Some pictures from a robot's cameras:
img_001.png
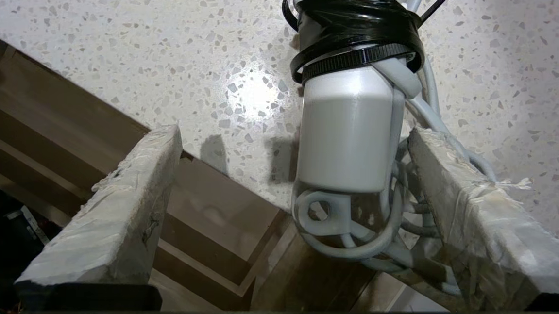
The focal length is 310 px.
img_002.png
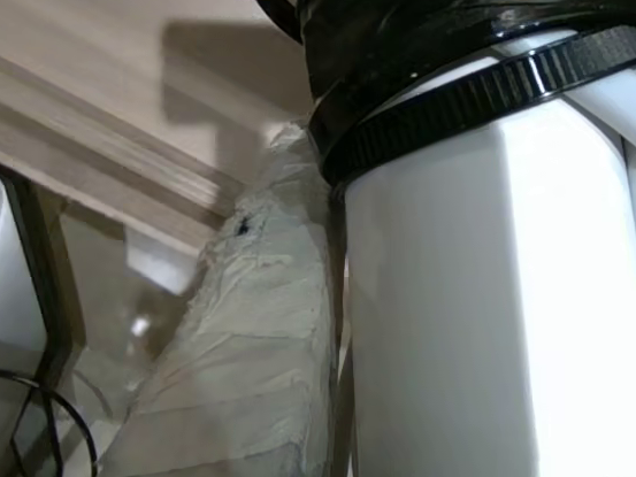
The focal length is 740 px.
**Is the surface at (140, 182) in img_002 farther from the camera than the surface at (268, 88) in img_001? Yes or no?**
Yes.

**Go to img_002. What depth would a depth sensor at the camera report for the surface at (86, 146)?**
20.2 inches.

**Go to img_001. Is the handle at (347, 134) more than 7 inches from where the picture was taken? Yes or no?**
No.

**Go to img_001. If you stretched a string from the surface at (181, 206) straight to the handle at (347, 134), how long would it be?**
28.0 inches.

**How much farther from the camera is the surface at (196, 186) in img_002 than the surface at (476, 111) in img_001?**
15.0 inches.

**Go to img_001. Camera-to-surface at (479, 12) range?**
6.3 inches.

